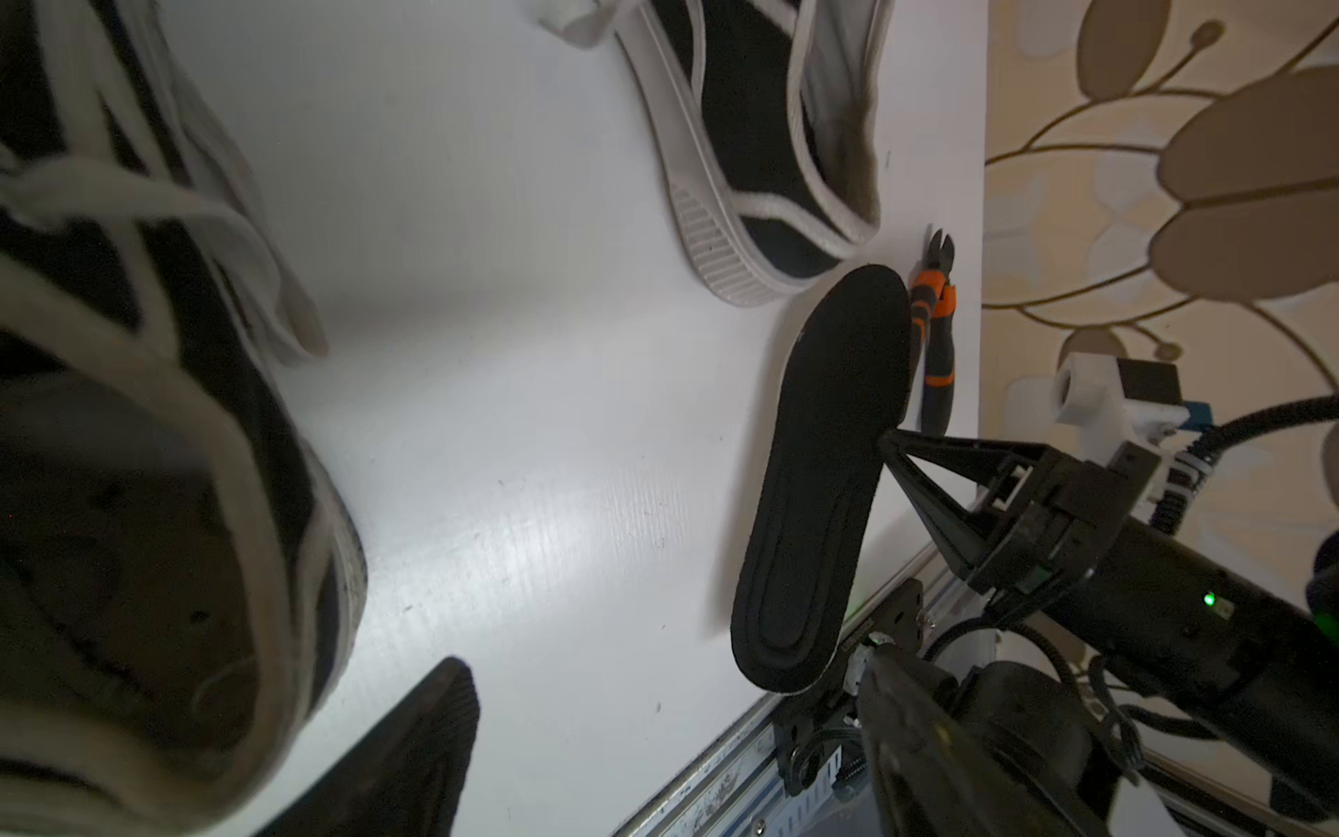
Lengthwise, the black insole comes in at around 0.246 m.
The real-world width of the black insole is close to 0.070 m.
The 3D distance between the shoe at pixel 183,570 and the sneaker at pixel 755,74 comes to 0.220 m.
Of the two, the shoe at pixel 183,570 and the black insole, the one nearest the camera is the shoe.
